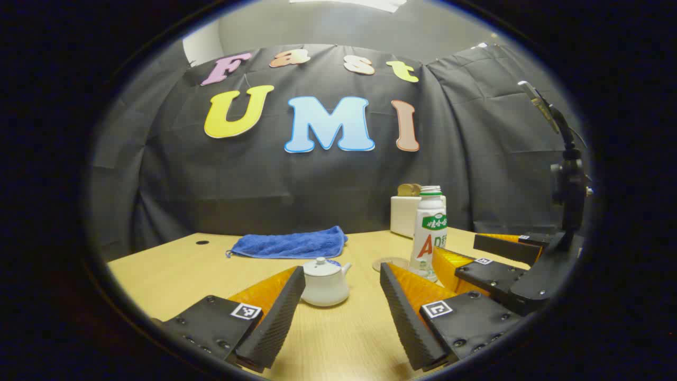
Comparing how far point <390, 132> and point <346, 269> are from the camera, the nearer is point <346, 269>.
Looking through the camera, point <301, 201> is about 69.5 centimetres away.
The direct distance between point <252, 127> and point <390, 132> works out to 64.7 centimetres.
The distance between the lens and point <205, 146> is 58.4 centimetres.
